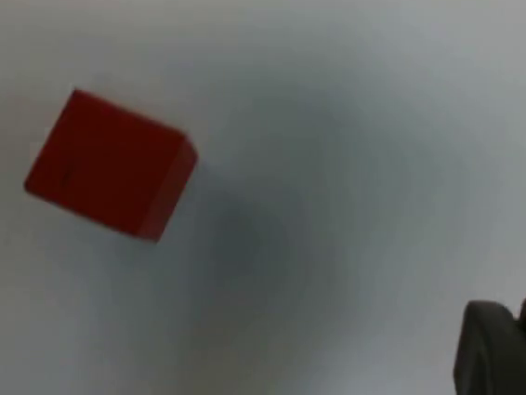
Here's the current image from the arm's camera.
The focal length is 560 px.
true width of the cube at (107, 165) (mm) ... 65
